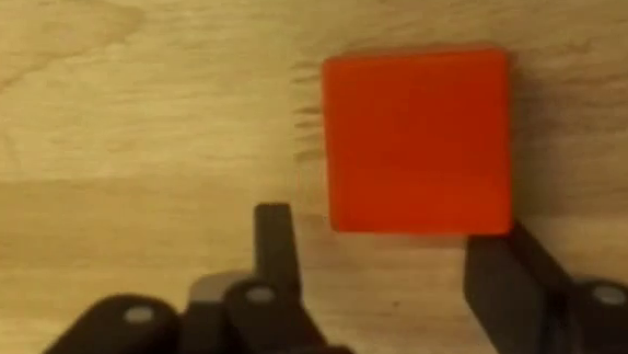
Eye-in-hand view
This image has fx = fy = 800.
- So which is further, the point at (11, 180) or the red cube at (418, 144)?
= point at (11, 180)
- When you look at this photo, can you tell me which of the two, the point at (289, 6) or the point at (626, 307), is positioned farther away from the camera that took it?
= point at (289, 6)
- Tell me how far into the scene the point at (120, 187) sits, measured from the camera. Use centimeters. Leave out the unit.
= 18.9
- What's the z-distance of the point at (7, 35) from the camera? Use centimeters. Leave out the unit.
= 18.5
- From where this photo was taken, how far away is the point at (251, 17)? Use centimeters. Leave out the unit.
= 17.4
